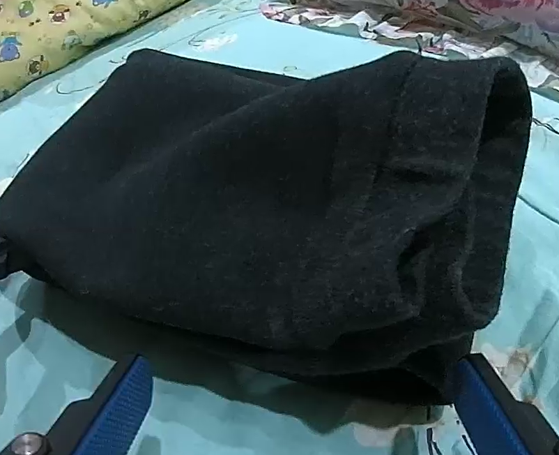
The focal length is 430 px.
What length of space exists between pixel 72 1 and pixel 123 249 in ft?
1.525

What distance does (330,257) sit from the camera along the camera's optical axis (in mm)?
130

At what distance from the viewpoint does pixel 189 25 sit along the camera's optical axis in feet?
1.569

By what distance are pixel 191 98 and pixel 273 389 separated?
143 mm

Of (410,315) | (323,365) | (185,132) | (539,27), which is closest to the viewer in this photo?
(410,315)

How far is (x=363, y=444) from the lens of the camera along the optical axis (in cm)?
14.8

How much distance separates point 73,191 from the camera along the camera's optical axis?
8.04 inches

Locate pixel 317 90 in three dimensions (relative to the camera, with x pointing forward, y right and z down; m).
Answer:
(0.145, 0.013, -0.048)

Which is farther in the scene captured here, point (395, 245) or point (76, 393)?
point (76, 393)

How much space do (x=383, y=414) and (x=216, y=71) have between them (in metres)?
0.184

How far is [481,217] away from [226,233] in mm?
90

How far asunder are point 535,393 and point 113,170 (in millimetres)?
221

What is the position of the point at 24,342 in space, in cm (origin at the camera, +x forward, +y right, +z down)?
(19.5, -13.7, 6.0)

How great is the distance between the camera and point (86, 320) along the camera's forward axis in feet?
0.667

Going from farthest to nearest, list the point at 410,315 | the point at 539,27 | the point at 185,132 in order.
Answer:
the point at 539,27 > the point at 185,132 > the point at 410,315

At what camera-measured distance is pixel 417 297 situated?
0.113 metres

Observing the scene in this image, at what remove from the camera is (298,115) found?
0.480 feet

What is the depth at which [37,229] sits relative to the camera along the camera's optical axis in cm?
18.9

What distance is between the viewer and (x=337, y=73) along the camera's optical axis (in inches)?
5.69

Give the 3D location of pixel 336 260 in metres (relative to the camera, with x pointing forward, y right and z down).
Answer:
(0.127, 0.017, 0.010)

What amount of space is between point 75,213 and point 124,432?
0.134 meters

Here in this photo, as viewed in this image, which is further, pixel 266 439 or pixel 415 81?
pixel 266 439
